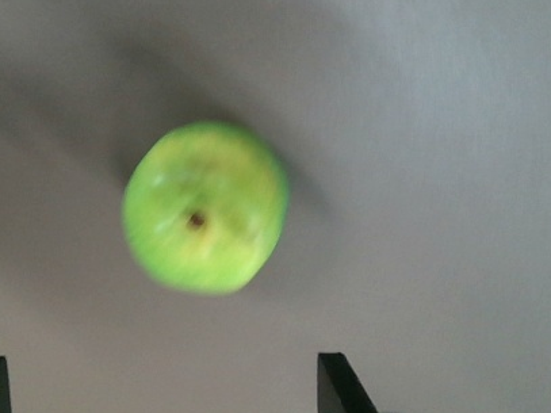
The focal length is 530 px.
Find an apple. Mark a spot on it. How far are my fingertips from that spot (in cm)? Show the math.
Where the fingertips would meet: at (163, 363), depth: about 16.4 cm
Apple: at (205, 198), depth: about 22.3 cm
Ahead = object depth - fingertip depth = 22.3 - 16.4 = 5.9 cm
Right of the fingertips: about 1.4 cm
Down from the fingertips: about -4.9 cm
Straight-line distance = sqrt(ahead^2 + right^2 + down^2) = sqrt(5.9^2 + 1.4^2 + (-4.9)^2) = 7.8 cm
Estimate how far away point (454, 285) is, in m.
0.28
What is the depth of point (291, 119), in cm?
27.1
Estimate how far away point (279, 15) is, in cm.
25.8
